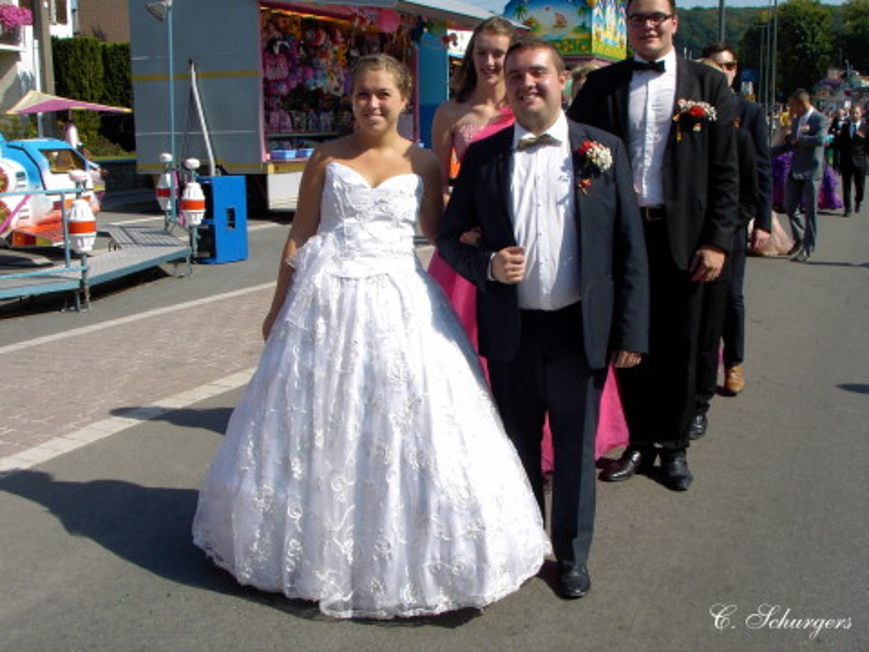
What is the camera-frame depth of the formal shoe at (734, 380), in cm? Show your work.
Edges: (734, 365), (734, 396)
Real size parallel to the image plane ~ 17.2 cm
Apparent size = 396 - 365 = 31 px
Focal length ~ 1160 px
Distance from the camera = focal length * real size / apparent size = 1160 * 17.2 / 31 = 643.6 cm
